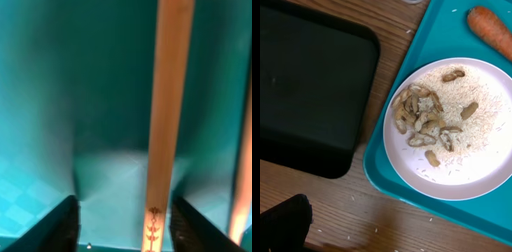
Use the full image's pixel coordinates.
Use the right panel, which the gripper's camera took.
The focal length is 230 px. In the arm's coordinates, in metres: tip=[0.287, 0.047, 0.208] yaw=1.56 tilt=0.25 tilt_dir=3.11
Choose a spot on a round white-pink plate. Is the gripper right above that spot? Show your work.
Round white-pink plate: pixel (496, 157)
Where the gripper would land: (411, 122)
Gap right in the picture ~ 0.115 m
Gap up in the picture ~ -0.051 m
Picture right, in the arm's axes = (cos(yaw), sin(yaw)) = (cos(1.56), sin(1.56)) = (0.011, 1.000)
Picture up, in the arm's axes = (-sin(yaw), cos(yaw)) = (-1.000, 0.011)
Move = gap right * picture right + gap up * picture up = 0.115 * (0.011, 1.000) + (-0.051) * (-1.000, 0.011) = (0.052, 0.114) m
Target = tip + move = (0.287, 0.047) + (0.052, 0.114) = (0.339, 0.161) m
Length of the move = sqrt(0.052**2 + 0.114**2) = 0.125 m
Lined up (within 0.02 m)? 0.125 >= 0.02, so no
